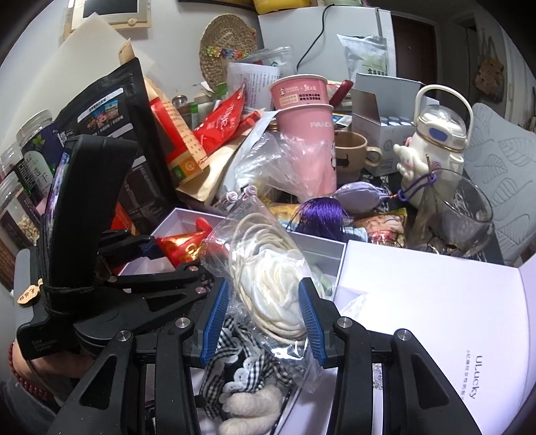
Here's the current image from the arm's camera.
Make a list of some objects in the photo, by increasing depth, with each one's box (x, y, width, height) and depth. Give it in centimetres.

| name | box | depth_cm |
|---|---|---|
| black pouch bag | [55, 58, 124, 176] | 17.5 |
| purple tassel | [288, 197, 57, 44] | 19.0 |
| pink paper cup | [270, 74, 59, 36] | 21.8 |
| pink paper cup | [276, 104, 60, 93] | 22.8 |
| brown ceramic mug | [335, 131, 47, 53] | 27.8 |
| red snack bag | [193, 83, 51, 72] | 31.5 |

